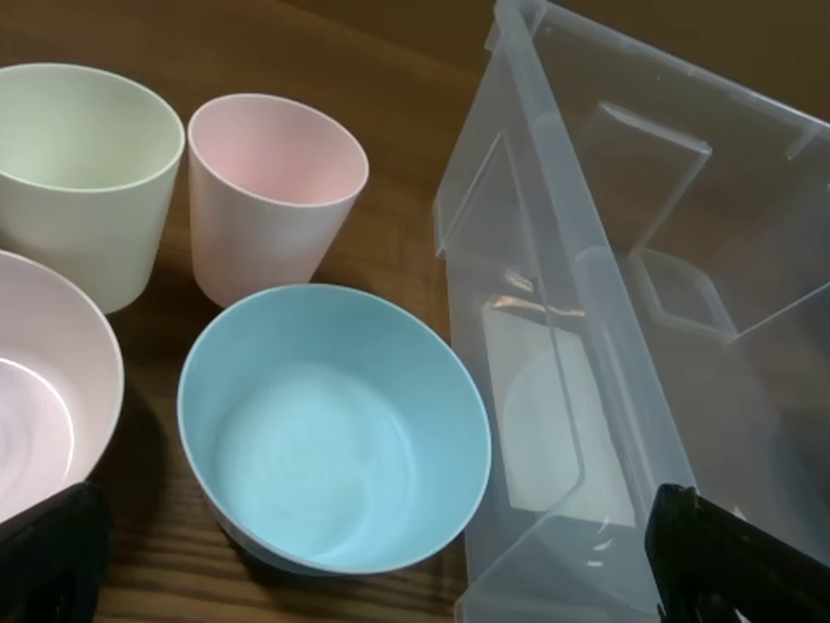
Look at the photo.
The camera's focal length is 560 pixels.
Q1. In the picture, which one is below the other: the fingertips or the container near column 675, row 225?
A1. the fingertips

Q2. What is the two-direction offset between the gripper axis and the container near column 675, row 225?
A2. right by 22.4 cm, down by 5.6 cm

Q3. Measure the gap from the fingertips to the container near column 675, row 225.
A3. 41.4 cm

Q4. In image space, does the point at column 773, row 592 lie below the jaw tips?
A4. yes

